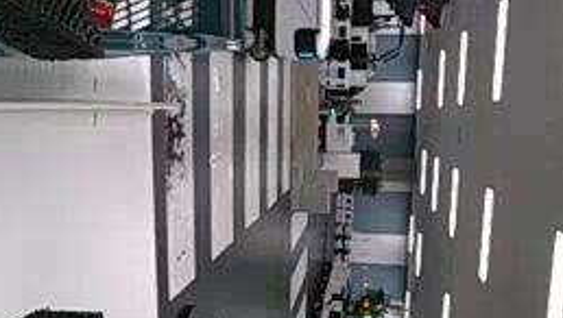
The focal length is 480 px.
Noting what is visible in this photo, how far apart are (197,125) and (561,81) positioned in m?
3.228

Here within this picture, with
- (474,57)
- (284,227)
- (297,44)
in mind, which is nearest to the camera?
(297,44)

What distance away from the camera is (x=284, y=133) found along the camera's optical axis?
19.869 feet

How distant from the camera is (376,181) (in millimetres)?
12913

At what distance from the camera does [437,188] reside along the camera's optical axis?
10.220 meters

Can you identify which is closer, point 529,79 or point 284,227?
point 529,79

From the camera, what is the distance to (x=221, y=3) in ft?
1.574

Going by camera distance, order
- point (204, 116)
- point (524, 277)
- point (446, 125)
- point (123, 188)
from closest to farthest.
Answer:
1. point (123, 188)
2. point (204, 116)
3. point (524, 277)
4. point (446, 125)

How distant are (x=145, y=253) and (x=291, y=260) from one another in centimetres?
651.6

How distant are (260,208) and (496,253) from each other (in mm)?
3062

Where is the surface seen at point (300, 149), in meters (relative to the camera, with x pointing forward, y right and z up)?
(7.053, 0.271, 0.139)

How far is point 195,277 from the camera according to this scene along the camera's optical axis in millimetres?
3007

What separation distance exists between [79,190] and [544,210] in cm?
470.3

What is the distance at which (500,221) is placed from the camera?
5652 mm

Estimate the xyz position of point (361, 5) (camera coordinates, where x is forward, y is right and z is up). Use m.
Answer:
(9.399, 1.545, 2.990)

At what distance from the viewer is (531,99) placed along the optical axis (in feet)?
15.985

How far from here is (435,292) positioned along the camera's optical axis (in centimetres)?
939.3

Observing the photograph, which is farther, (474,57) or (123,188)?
(474,57)

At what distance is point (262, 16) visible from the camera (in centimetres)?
372.9

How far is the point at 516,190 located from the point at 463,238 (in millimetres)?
2587

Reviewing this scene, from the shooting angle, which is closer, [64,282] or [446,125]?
[64,282]

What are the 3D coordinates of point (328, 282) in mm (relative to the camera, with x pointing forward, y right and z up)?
(11139, 1110, -2942)

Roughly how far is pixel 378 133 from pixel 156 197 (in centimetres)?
1097.6
